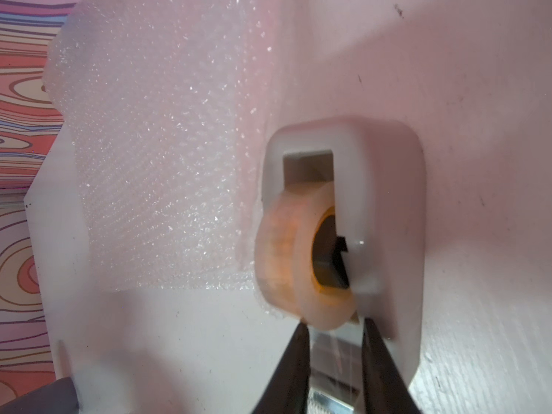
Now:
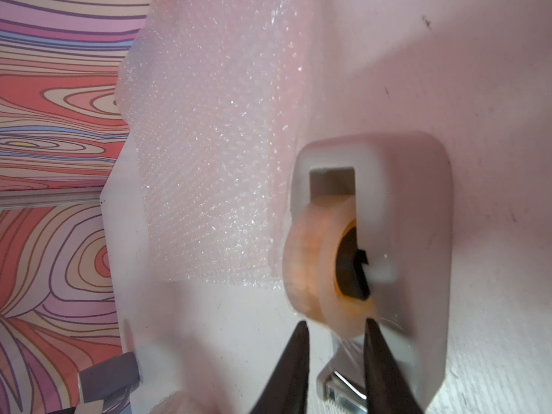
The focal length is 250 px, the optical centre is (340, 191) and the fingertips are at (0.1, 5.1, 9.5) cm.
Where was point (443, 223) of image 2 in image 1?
[418, 210]
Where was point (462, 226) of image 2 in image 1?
[435, 212]
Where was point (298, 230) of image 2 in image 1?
[271, 221]
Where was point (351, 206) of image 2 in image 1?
[328, 192]
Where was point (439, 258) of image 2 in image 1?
[414, 245]
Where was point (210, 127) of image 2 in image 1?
[165, 116]
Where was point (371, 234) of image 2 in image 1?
[351, 220]
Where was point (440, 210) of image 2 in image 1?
[415, 197]
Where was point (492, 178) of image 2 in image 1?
[463, 165]
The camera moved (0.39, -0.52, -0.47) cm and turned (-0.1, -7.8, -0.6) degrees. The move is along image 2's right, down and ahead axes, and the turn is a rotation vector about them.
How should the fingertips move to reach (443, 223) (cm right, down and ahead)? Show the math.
Same point in image 1: (418, 210)
Lens distortion: small
Corrected for the turn = (418, 210) rotated by (0.1, 7.8, 0.6) degrees = (457, 212)
Shift in x = 457 - 443 = 14 px
Pixels from centre = 457 - 340 = 117 px
Depth = (focal length · move right - pixels from centre · move ahead) / shift = (250 · 0.39 - 117 · (-0.47)) / 14 = (97.5 - (-54.99)) / 14 = 152.49 / 14 = 10.9 cm
Right of the camera = (x - centre x) · depth / focal length = (443 - 340) · 10.9 / 250 = 4.5 cm
Down from the camera = (y - centre y) · depth / focal length = (223 - 191) · 10.9 / 250 = 1.4 cm
From the fingertips = (right, down, depth) - fingertips = (4.5, 1.4, 10.9) - (0.1, 5.1, 9.5) = (4.4, -3.7, 1.4) cm
Is that point where the fingertips would close? no
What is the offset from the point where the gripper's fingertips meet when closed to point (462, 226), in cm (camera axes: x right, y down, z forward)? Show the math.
Same point in image 1: (435, 212)
Lens distortion: small
Corrected for the turn = (435, 212) rotated by (0.1, 7.8, 0.6) degrees = (476, 214)
Shift in x = 476 - 462 = 14 px
Pixels from centre = 476 - 340 = 136 px
Depth = (focal length · move right - pixels from centre · move ahead) / shift = (250 · 0.39 - 136 · (-0.47)) / 14 = (97.5 - (-63.92)) / 14 = 161.42 / 14 = 11.5 cm
Right of the camera = (x - centre x) · depth / focal length = (462 - 340) · 11.5 / 250 = 5.6 cm
Down from the camera = (y - centre y) · depth / focal length = (226 - 191) · 11.5 / 250 = 1.6 cm
From the fingertips = (right, down, depth) - fingertips = (5.6, 1.6, 11.5) - (0.1, 5.1, 9.5) = (5.5, -3.5, 2.0) cm
Is that point where the fingertips would close? no
